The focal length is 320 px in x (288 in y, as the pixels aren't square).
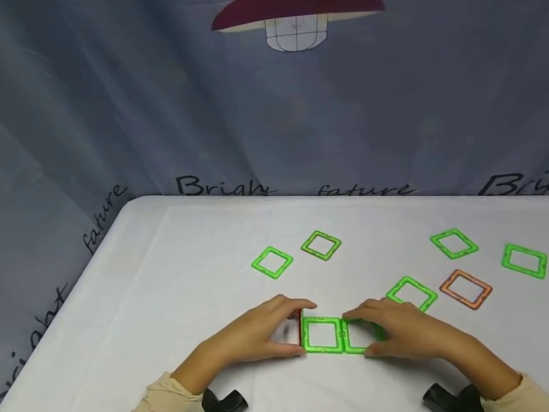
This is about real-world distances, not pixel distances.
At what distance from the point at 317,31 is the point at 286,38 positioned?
40 millimetres

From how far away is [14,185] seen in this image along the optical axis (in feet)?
1.46

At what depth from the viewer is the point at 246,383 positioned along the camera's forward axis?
408 millimetres

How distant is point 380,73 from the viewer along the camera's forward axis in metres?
0.46

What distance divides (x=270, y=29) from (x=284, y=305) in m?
0.40

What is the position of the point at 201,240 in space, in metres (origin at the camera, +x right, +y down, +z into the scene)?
(-0.139, 0.073, 0.598)

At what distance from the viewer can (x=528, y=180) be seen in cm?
60.4

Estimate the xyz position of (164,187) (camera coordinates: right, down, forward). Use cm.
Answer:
(-24.1, -4.3, 69.3)

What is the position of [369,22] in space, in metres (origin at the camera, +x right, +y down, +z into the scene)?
(0.115, -0.247, 0.403)

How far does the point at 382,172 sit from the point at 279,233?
0.751 ft

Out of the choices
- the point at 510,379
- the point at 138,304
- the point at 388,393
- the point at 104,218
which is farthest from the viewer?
the point at 104,218

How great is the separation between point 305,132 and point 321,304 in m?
0.30

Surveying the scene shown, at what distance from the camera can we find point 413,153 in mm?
568

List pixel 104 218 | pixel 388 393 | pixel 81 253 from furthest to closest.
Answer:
pixel 104 218 > pixel 81 253 > pixel 388 393

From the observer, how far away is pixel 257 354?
0.39m

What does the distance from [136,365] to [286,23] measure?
544 mm

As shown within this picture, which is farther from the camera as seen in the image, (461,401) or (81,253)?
(81,253)

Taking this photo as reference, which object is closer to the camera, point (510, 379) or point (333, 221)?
point (510, 379)

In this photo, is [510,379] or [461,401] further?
[461,401]

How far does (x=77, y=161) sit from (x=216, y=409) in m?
0.49

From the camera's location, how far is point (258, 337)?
1.282ft

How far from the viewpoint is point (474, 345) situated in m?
0.34

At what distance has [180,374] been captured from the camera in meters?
0.36
